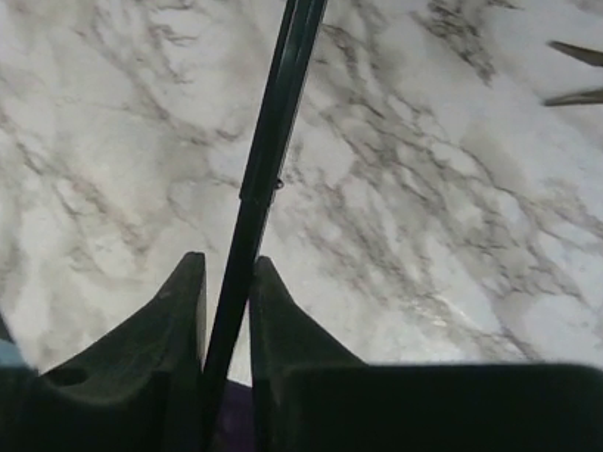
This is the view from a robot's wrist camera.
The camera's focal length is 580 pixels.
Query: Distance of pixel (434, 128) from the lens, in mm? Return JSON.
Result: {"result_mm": 397}
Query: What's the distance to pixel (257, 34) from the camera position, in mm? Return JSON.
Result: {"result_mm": 404}
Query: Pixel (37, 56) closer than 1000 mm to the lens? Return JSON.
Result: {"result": true}
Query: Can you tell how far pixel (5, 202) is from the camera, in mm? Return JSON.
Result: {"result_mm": 406}
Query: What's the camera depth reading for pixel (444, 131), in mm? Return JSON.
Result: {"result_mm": 397}
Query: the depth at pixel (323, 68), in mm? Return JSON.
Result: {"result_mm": 401}
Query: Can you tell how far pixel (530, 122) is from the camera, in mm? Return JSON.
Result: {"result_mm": 395}
